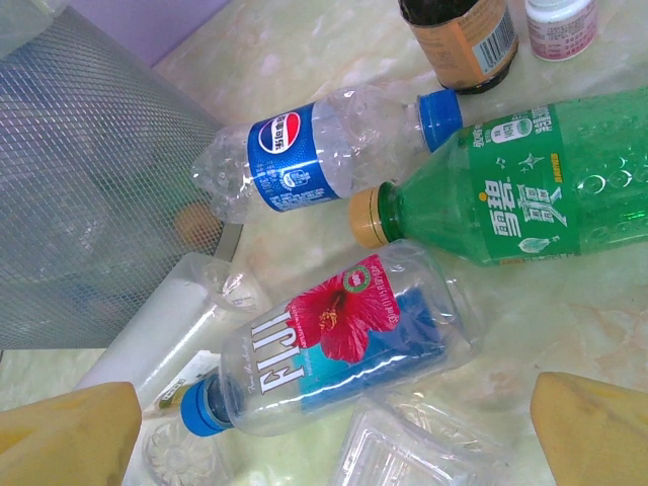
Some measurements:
(1) In a photo editor, should I drag the flower-labelled bottle at (386,323) left or right to bring it horizontally closer to the green bottle at (543,182)?
Solution: right
(2) If a text caption were centered exactly between the flower-labelled bottle at (386,323) and the green bottle at (543,182), on which side of the caption would the green bottle at (543,182) be: right or left?
Solution: right
